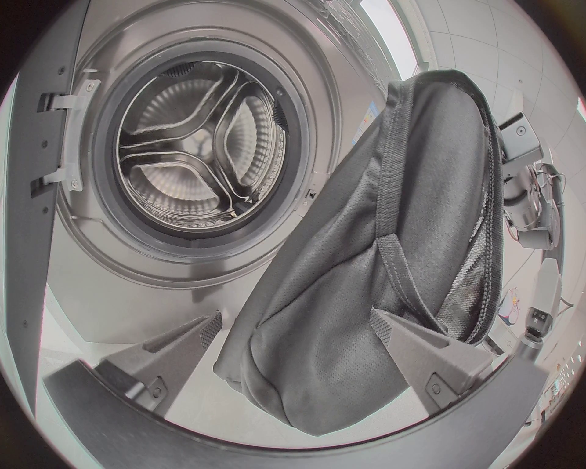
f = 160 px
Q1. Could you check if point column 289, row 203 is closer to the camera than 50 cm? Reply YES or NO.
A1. YES

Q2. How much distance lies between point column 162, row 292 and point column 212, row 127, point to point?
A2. 42 cm

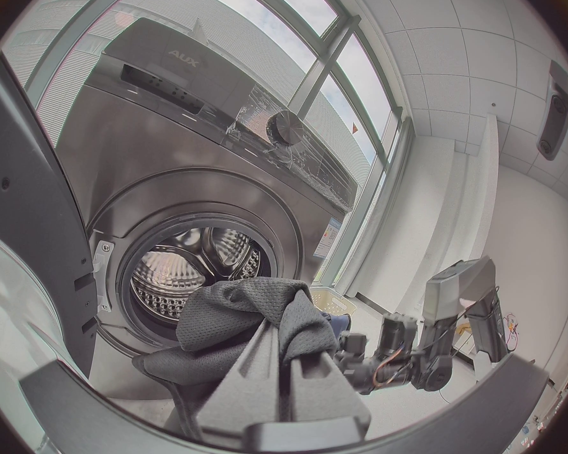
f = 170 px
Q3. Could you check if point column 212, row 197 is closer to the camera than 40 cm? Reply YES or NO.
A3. YES

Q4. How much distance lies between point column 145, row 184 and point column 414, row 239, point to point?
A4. 264 cm

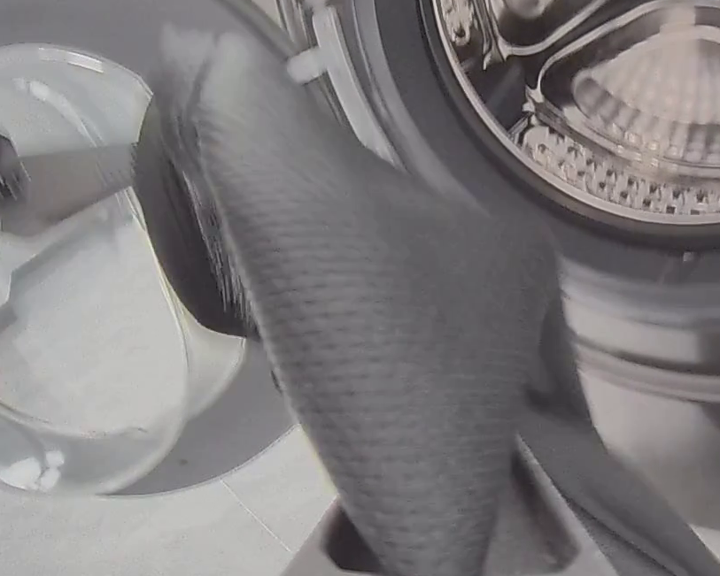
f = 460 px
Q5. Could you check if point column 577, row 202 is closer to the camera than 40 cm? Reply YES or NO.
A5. YES

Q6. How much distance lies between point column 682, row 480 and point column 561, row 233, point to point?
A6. 25 cm

